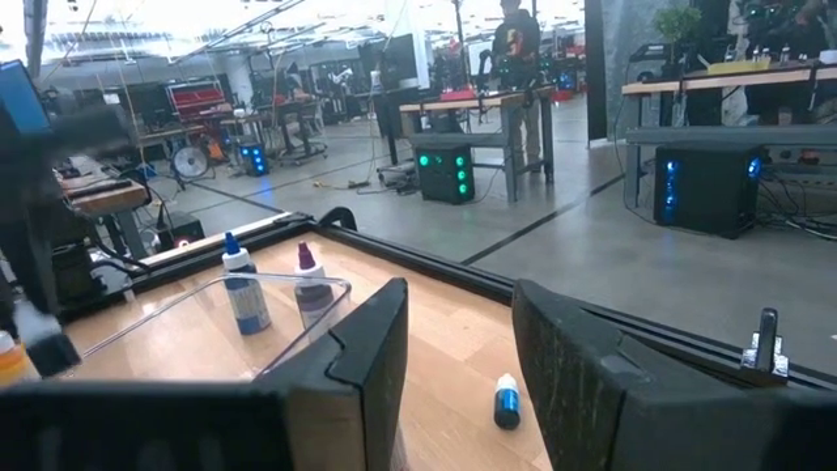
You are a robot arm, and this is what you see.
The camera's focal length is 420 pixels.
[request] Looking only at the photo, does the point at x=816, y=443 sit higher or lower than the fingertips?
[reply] lower
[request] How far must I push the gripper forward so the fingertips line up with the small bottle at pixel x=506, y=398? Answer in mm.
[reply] 151 millimetres
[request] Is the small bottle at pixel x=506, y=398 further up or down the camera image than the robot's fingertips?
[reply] down
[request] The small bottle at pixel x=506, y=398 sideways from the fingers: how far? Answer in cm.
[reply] 5.5 centimetres to the right
